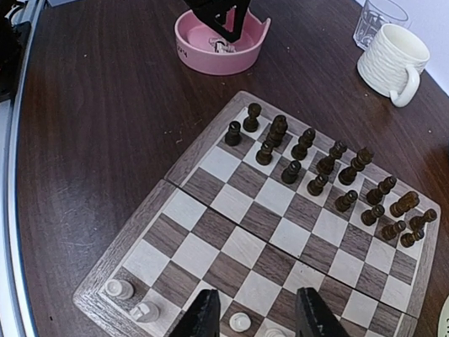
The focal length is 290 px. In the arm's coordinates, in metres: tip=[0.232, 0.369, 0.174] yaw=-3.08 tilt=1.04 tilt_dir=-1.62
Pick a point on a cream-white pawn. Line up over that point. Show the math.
Cream-white pawn: at (238, 322)
Where the gripper would land: (228, 314)
Error right in the image: about 0.008 m
Error up in the image: about -0.005 m
Image right, in the arm's axes = (cos(yaw), sin(yaw)) = (cos(-3.08), sin(-3.08)) = (-0.998, -0.062)
Image up, in the arm's axes = (-sin(yaw), cos(yaw)) = (0.062, -0.998)
Move = error right * image right + error up * image up = 0.008 * (-0.998, -0.062) + (-0.005) * (0.062, -0.998) = (-0.008, 0.004) m
New position = tip + move = (0.232, 0.369) + (-0.008, 0.004) = (0.224, 0.373) m
Length of the move = sqrt((-0.008)^2 + 0.004^2) = 0.009 m
Lined up to begin with (within 0.02 m)? 0.009 < 0.02, so yes
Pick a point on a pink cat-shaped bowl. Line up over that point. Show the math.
Pink cat-shaped bowl: at (188, 31)
Where the gripper would land: (228, 314)
Error right in the image: about -0.076 m
Error up in the image: about 0.369 m
Image right, in the arm's axes = (cos(yaw), sin(yaw)) = (cos(-3.08), sin(-3.08)) = (-0.998, -0.062)
Image up, in the arm's axes = (-sin(yaw), cos(yaw)) = (0.062, -0.998)
Move = error right * image right + error up * image up = -0.076 * (-0.998, -0.062) + 0.369 * (0.062, -0.998) = (0.099, -0.364) m
New position = tip + move = (0.232, 0.369) + (0.099, -0.364) = (0.331, 0.005) m
Length of the move = sqrt(0.099^2 + (-0.364)^2) = 0.377 m
Lined up to begin with (within 0.02 m)? 0.377 >= 0.02, so no
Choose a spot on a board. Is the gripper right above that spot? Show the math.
Board: at (221, 227)
Where the gripper would land: (228, 314)
Error right in the image: about -0.007 m
Error up in the image: about 0.077 m
Image right, in the arm's axes = (cos(yaw), sin(yaw)) = (cos(-3.08), sin(-3.08)) = (-0.998, -0.062)
Image up, in the arm's axes = (-sin(yaw), cos(yaw)) = (0.062, -0.998)
Move = error right * image right + error up * image up = -0.007 * (-0.998, -0.062) + 0.077 * (0.062, -0.998) = (0.012, -0.076) m
New position = tip + move = (0.232, 0.369) + (0.012, -0.076) = (0.244, 0.293) m
Length of the move = sqrt(0.012^2 + (-0.076)^2) = 0.077 m
Lined up (within 0.02 m)? 0.077 >= 0.02, so no
